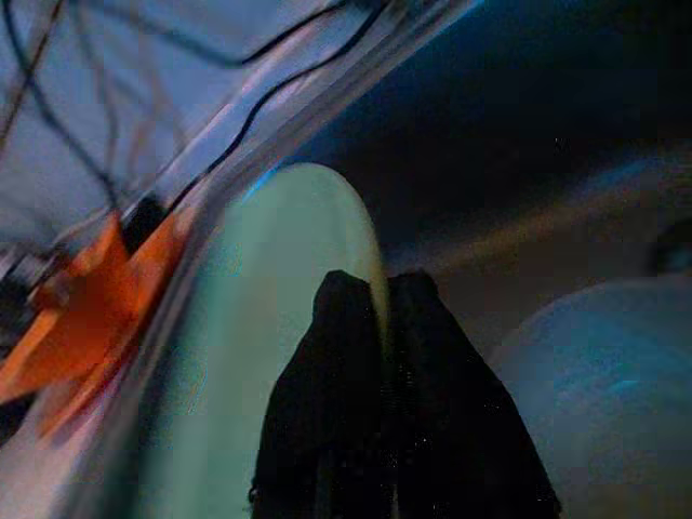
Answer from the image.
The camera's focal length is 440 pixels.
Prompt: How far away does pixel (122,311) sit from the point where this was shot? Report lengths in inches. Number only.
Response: 16.1

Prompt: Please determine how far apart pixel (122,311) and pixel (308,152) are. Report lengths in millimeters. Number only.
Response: 235

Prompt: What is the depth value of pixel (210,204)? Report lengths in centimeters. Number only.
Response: 42.5

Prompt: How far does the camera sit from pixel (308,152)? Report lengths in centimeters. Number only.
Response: 35.8

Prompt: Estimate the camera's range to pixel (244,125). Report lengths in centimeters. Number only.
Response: 45.8

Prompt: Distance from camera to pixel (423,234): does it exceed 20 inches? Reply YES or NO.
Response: NO

